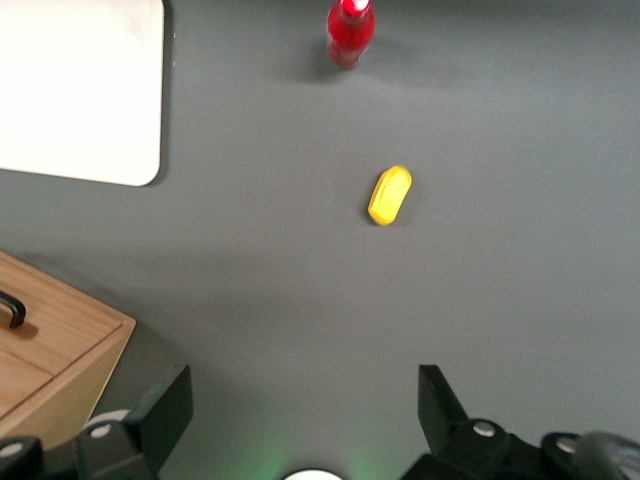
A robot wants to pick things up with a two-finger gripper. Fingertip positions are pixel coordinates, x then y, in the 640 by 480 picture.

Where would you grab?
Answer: [[368, 184], [404, 202]]

